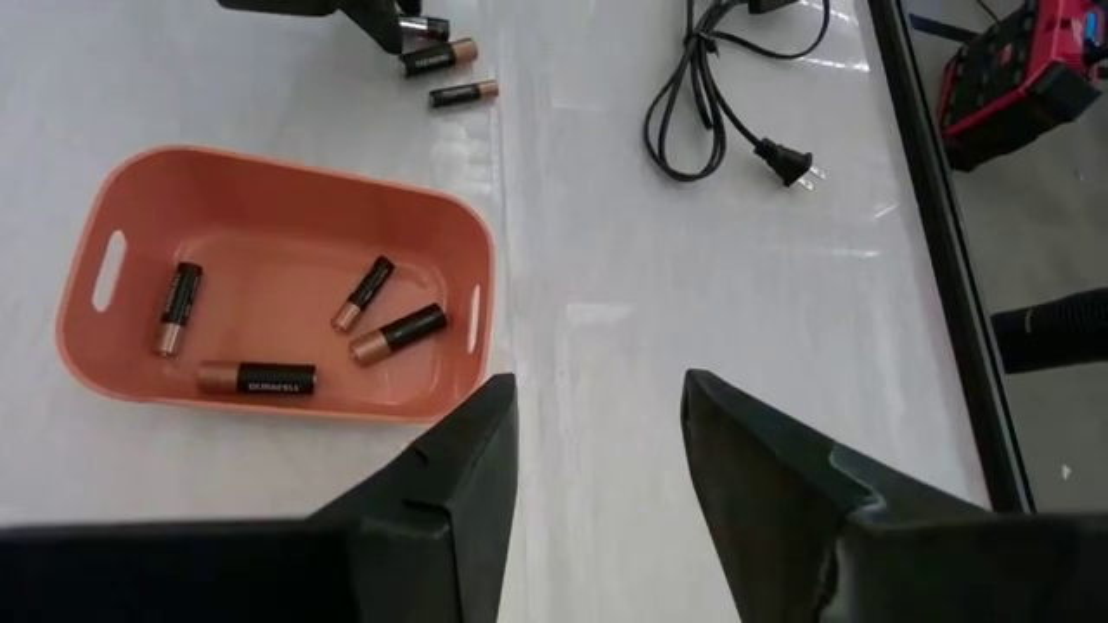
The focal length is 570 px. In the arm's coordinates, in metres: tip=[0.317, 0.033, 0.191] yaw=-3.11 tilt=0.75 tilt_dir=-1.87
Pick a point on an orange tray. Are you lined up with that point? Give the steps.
Orange tray: at (104, 260)
Spot straight below the gripper: (462, 471)
Gap right in the picture: about -0.158 m
Gap up in the picture: about 0.077 m
Picture right, in the arm's axes = (cos(yaw), sin(yaw)) = (cos(-3.11), sin(-3.11)) = (-1.000, -0.032)
Picture up, in the arm's axes = (-sin(yaw), cos(yaw)) = (0.032, -1.000)
Move = gap right * picture right + gap up * picture up = -0.158 * (-1.000, -0.032) + 0.077 * (0.032, -1.000) = (0.160, -0.072) m
Goal = tip + move = (0.317, 0.033) + (0.160, -0.072) = (0.477, -0.039) m
Length of the move = sqrt(0.160^2 + (-0.072)^2) = 0.175 m
Lined up (within 0.02 m)? 0.175 >= 0.02, so no
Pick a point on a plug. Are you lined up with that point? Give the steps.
Plug: at (727, 104)
Spot straight below the gripper: (462, 471)
Gap right in the picture: about 0.168 m
Gap up in the picture: about 0.248 m
Picture right, in the arm's axes = (cos(yaw), sin(yaw)) = (cos(-3.11), sin(-3.11)) = (-1.000, -0.032)
Picture up, in the arm's axes = (-sin(yaw), cos(yaw)) = (0.032, -1.000)
Move = gap right * picture right + gap up * picture up = 0.168 * (-1.000, -0.032) + 0.248 * (0.032, -1.000) = (-0.160, -0.253) m
Goal = tip + move = (0.317, 0.033) + (-0.160, -0.253) = (0.157, -0.220) m
Length of the move = sqrt((-0.160)^2 + (-0.253)^2) = 0.299 m
Lined up (within 0.02 m)? 0.299 >= 0.02, so no
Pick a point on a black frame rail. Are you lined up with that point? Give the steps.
Black frame rail: at (944, 227)
Spot straight below the gripper: (462, 471)
Gap right in the picture: about 0.357 m
Gap up in the picture: about 0.186 m
Picture right, in the arm's axes = (cos(yaw), sin(yaw)) = (cos(-3.11), sin(-3.11)) = (-1.000, -0.032)
Picture up, in the arm's axes = (-sin(yaw), cos(yaw)) = (0.032, -1.000)
Move = gap right * picture right + gap up * picture up = 0.357 * (-1.000, -0.032) + 0.186 * (0.032, -1.000) = (-0.351, -0.197) m
Goal = tip + move = (0.317, 0.033) + (-0.351, -0.197) = (-0.034, -0.164) m
Length of the move = sqrt((-0.351)^2 + (-0.197)^2) = 0.403 m
Lined up (within 0.02 m)? 0.403 >= 0.02, so no
